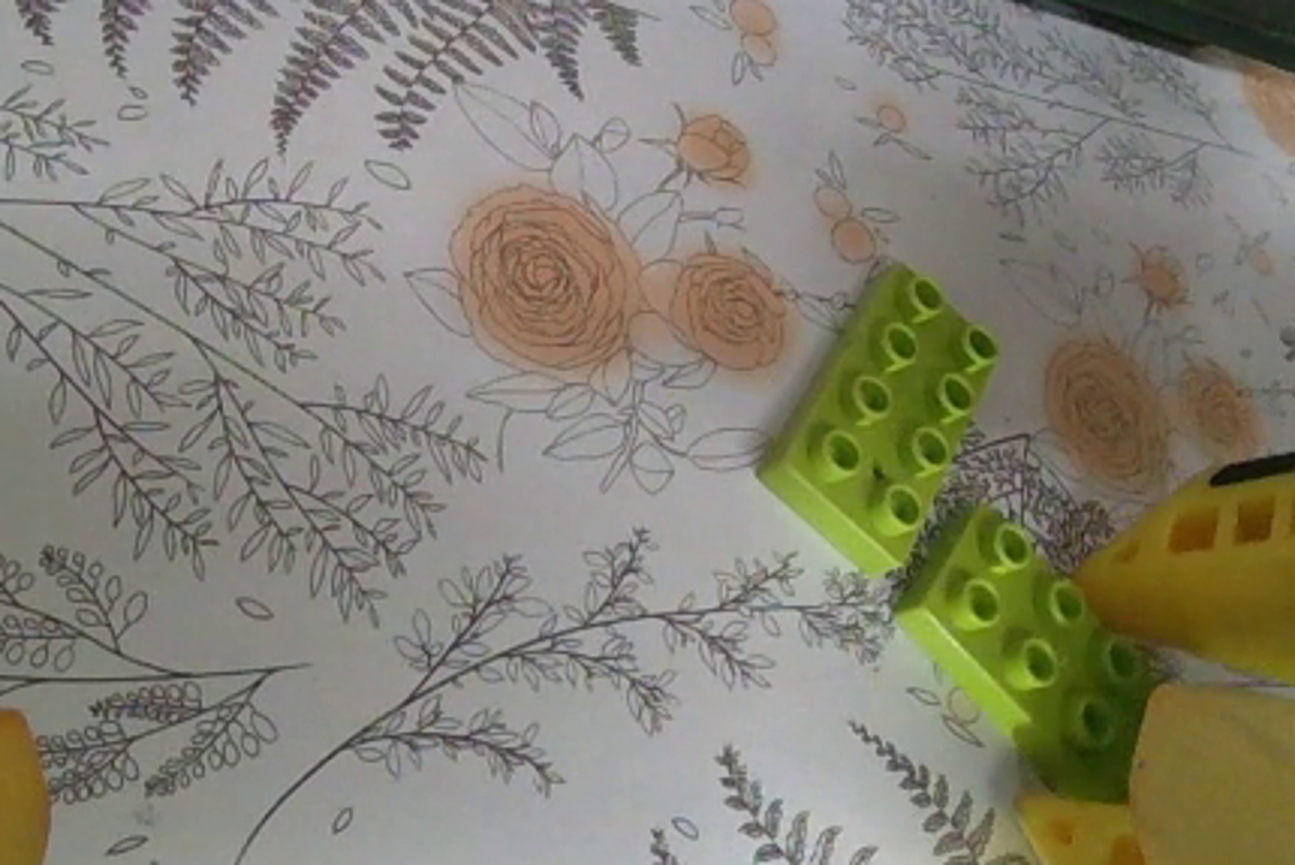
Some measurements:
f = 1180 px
[request] Would the lime green lego at (859, 462) be right of centre in a horizontally flipped copy of this image?
[reply] no
[request] If you guide a person sharing the camera's view toward the lime green lego at (859, 462) by clock directions, with 12 straight ahead, is it closer to 3 o'clock or 9 o'clock?
[reply] 3 o'clock
